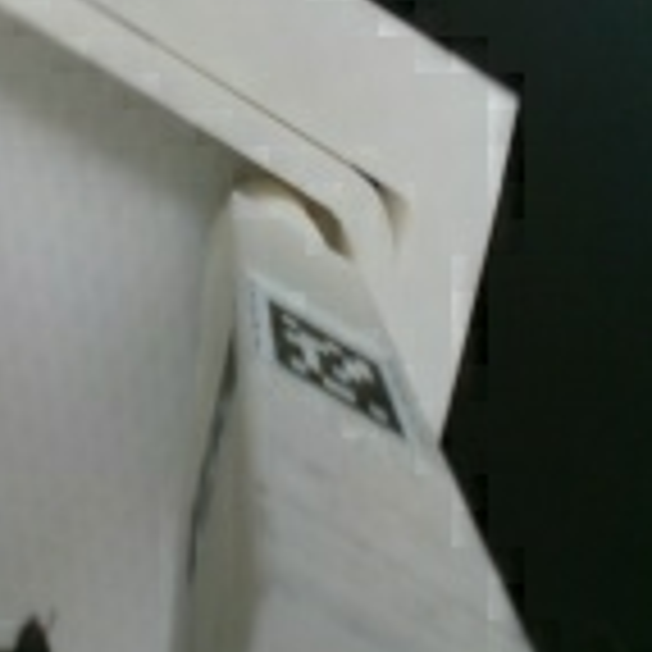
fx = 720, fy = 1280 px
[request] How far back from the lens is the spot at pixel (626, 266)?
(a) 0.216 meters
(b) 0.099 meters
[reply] a
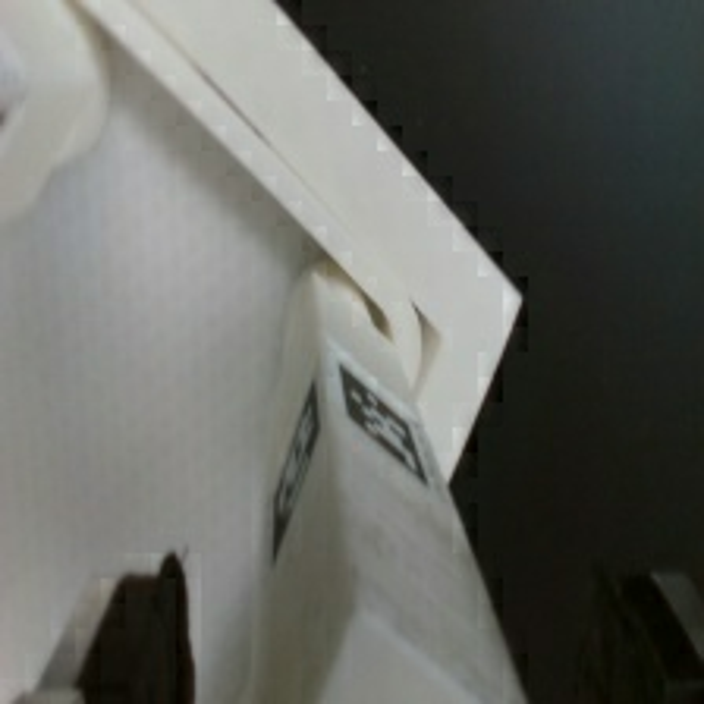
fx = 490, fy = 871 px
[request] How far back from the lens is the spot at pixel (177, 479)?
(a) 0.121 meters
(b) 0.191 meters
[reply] b
